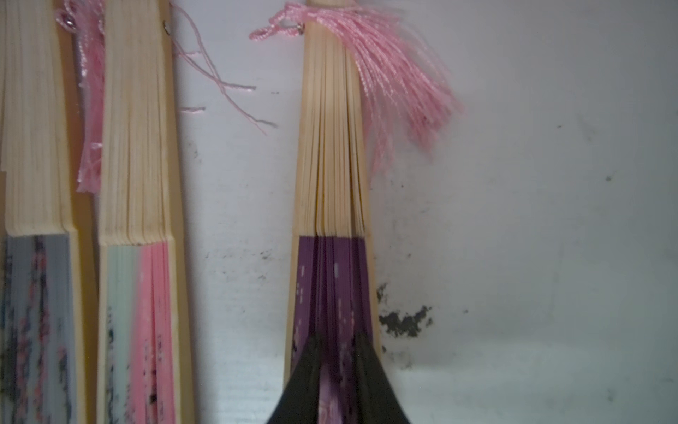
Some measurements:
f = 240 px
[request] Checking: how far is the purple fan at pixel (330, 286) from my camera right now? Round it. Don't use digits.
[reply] four inches
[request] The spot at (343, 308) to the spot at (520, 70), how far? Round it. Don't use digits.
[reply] five inches
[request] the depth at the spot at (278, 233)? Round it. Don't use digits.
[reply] four inches
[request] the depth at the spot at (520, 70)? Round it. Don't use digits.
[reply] four inches
